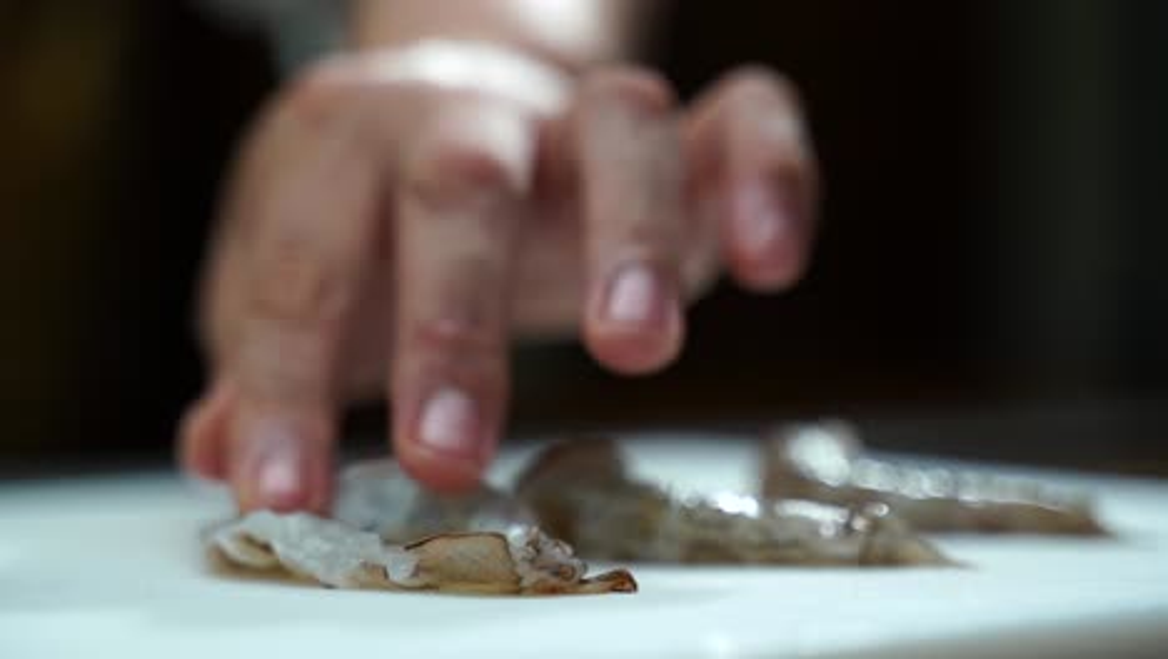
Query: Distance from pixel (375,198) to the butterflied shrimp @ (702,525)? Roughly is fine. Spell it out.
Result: thirteen centimetres
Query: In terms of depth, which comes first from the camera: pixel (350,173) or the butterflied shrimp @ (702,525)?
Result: the butterflied shrimp @ (702,525)
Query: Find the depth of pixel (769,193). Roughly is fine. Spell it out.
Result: forty-five centimetres
